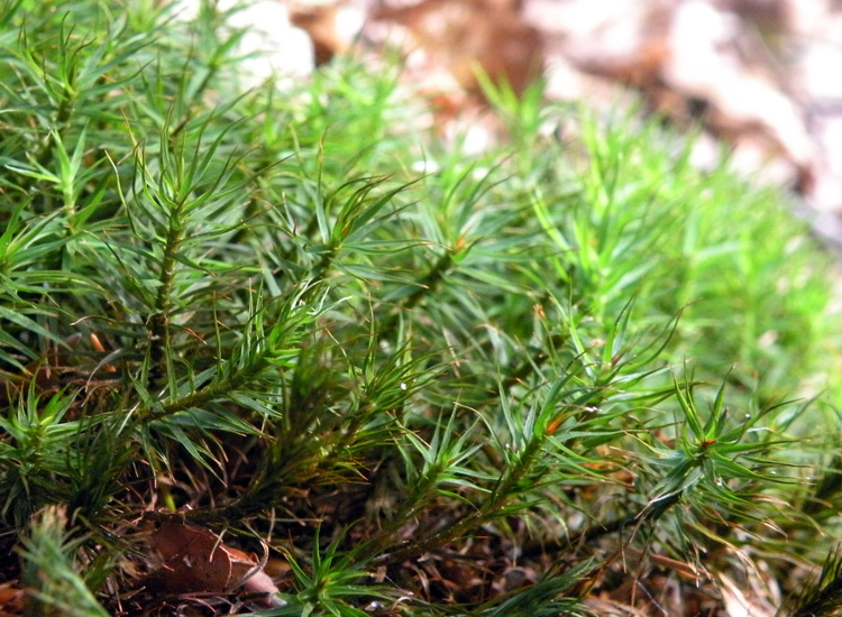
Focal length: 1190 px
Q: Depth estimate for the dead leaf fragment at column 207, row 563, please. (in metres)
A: About 0.215 metres
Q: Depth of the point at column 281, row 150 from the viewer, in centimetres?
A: About 26.7 centimetres
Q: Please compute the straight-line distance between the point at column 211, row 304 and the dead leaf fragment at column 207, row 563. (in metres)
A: About 0.049 metres
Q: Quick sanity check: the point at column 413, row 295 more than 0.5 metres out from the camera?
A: No
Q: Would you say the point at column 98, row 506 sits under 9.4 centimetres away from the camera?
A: No
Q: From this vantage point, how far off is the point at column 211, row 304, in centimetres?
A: About 22.9 centimetres
